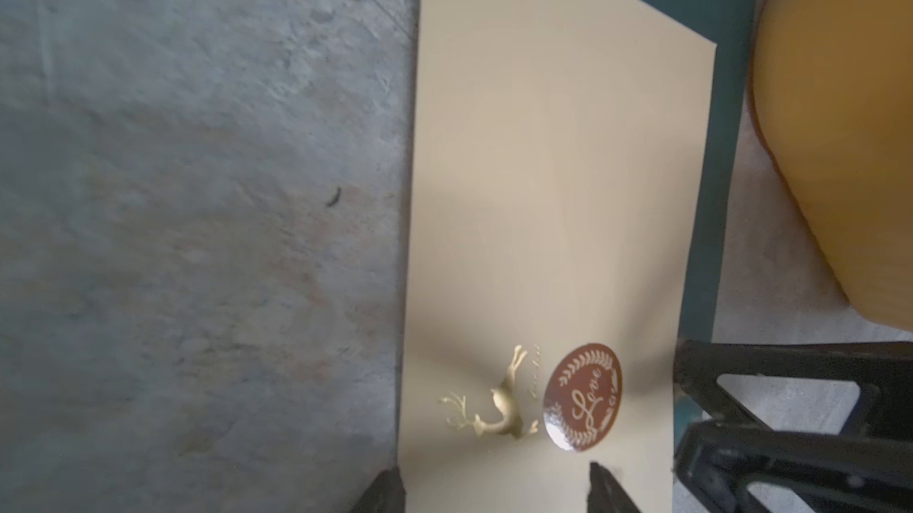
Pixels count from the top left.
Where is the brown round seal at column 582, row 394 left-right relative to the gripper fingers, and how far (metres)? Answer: It's 0.026 metres right.
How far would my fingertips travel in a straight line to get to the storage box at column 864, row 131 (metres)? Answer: It measures 0.154 metres.
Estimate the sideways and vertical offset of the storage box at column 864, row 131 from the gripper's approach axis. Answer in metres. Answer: You'd move 0.121 metres right and 0.063 metres up.
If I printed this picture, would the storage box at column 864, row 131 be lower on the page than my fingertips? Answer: No.
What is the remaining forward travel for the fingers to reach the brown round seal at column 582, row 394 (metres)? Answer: The brown round seal at column 582, row 394 is 0.031 metres ahead.
